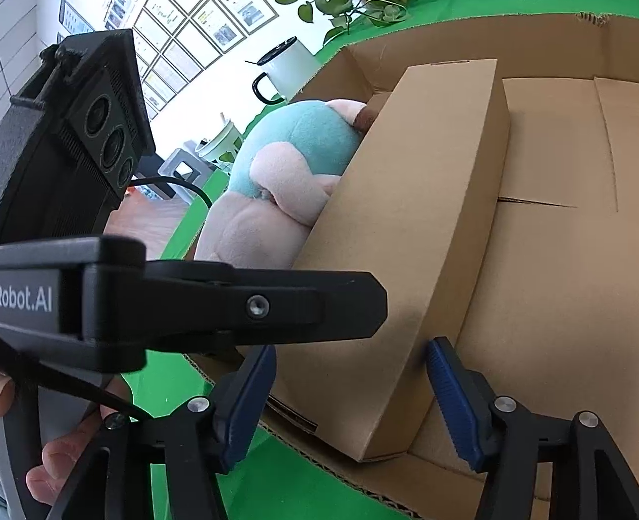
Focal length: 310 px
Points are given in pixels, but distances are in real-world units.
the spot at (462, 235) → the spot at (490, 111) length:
88 mm
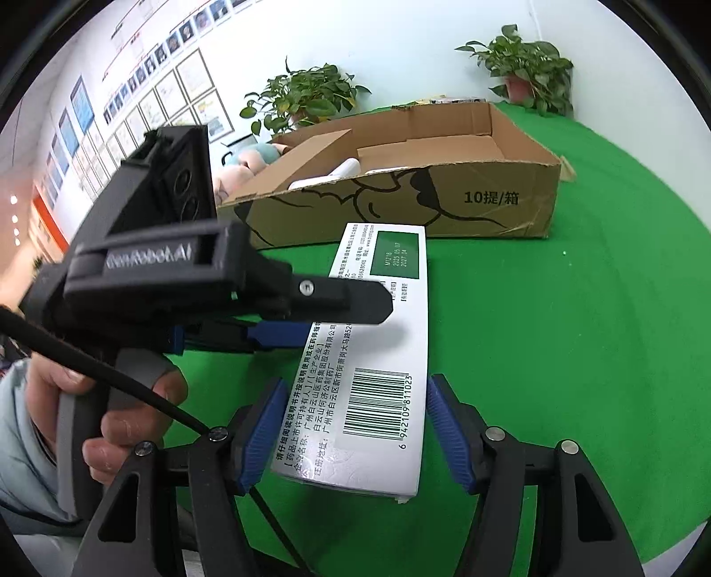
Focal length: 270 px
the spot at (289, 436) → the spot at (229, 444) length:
42 mm
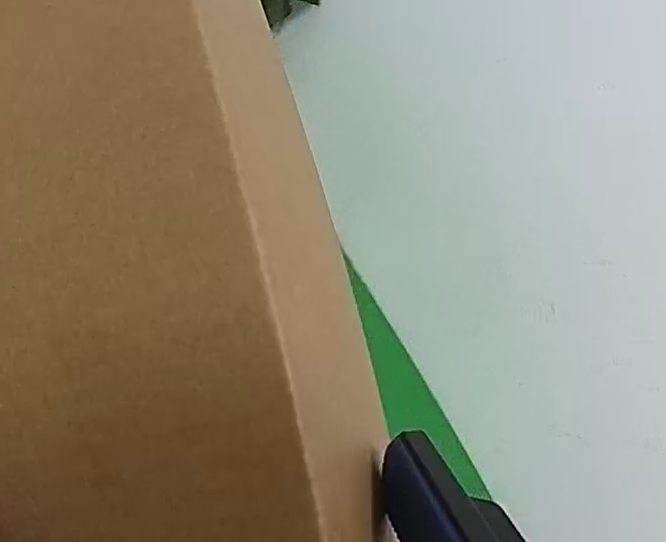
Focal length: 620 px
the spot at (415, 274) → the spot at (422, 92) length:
284 mm
